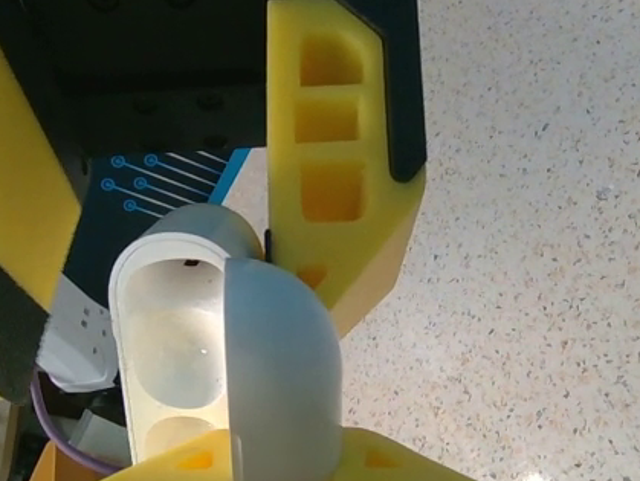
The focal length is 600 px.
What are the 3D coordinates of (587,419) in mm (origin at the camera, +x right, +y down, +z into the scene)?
(124, 83, 285)

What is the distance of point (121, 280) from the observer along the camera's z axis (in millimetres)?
94

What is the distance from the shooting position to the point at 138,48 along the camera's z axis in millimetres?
128

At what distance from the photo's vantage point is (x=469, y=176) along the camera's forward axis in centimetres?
40.1

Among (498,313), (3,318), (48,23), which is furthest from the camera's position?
(498,313)

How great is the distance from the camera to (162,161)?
2.581 feet

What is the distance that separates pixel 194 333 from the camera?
9.7 centimetres

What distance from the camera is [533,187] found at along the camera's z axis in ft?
1.164

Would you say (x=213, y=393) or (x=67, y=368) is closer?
(x=213, y=393)

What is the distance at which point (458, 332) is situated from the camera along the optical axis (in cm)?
36.6

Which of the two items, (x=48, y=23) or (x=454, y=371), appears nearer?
(x=48, y=23)

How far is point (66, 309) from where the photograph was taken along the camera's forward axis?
0.478m

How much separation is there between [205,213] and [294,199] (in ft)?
0.047

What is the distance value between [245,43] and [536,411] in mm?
252

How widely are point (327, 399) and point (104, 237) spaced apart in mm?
799

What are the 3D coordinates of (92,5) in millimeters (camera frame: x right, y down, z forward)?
(-46, -48, 118)

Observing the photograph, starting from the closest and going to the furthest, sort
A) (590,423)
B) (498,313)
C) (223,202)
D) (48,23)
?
(48,23) → (590,423) → (498,313) → (223,202)

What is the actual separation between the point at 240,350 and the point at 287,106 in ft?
0.150

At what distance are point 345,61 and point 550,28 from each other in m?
0.329

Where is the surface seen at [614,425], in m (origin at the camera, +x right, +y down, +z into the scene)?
(0.131, 0.083, 0.274)

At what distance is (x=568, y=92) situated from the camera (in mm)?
355

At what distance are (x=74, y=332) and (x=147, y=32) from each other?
1.300 feet

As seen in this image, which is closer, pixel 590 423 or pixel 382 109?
pixel 382 109
